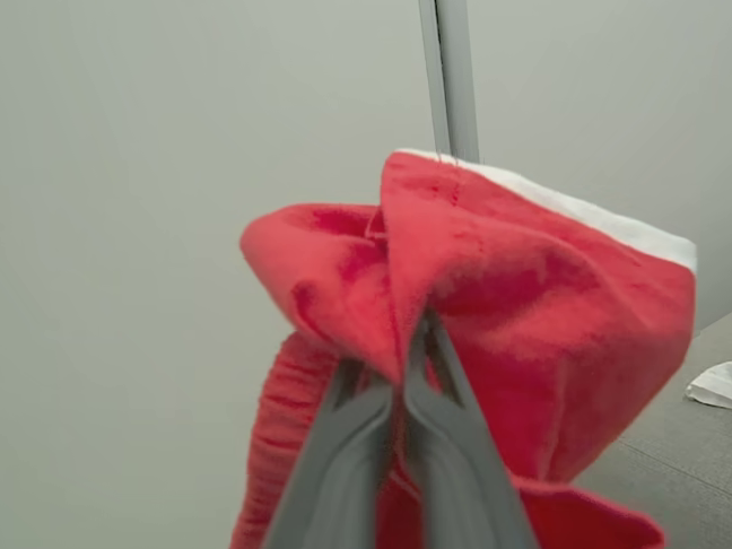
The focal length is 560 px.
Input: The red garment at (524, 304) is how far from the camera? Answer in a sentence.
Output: The distance from the camera to the red garment at (524, 304) comes out to 113 mm.
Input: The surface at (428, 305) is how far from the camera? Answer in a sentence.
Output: In this image, the depth of the surface at (428, 305) is roughly 97 mm.
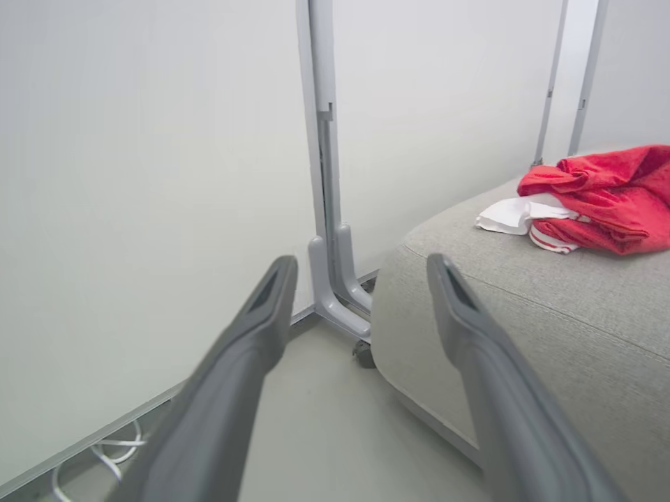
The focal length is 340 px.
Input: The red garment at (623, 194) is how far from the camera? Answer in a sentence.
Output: The distance from the camera to the red garment at (623, 194) comes out to 331 mm.
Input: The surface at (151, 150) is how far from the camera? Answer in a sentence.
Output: In this image, the depth of the surface at (151, 150) is roughly 479 mm.
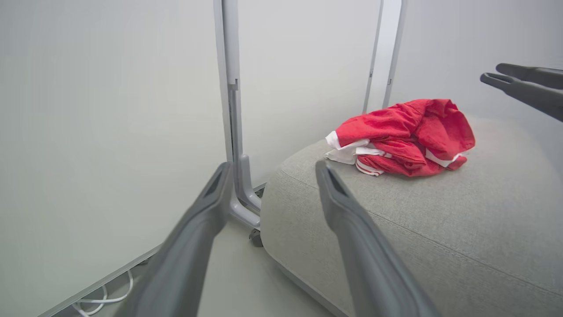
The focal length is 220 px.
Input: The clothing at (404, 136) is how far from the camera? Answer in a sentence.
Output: The distance from the camera to the clothing at (404, 136) comes out to 396 mm.
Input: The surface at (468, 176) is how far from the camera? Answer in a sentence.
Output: In this image, the depth of the surface at (468, 176) is roughly 378 mm.
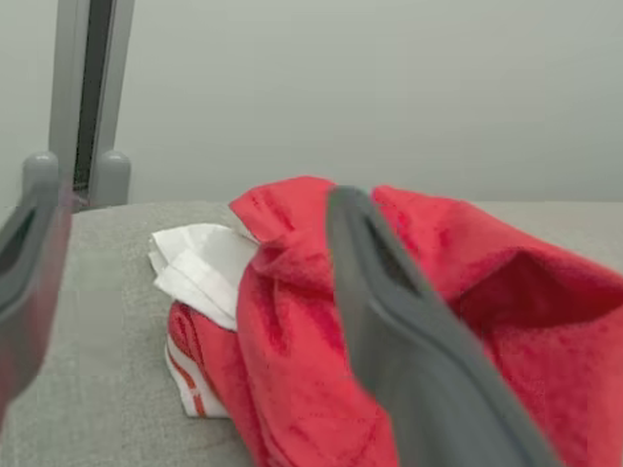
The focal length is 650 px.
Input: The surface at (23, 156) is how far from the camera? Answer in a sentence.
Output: The distance from the camera to the surface at (23, 156) comes out to 649 mm.
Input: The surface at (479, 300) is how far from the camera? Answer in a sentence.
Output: In this image, the depth of the surface at (479, 300) is roughly 255 mm.
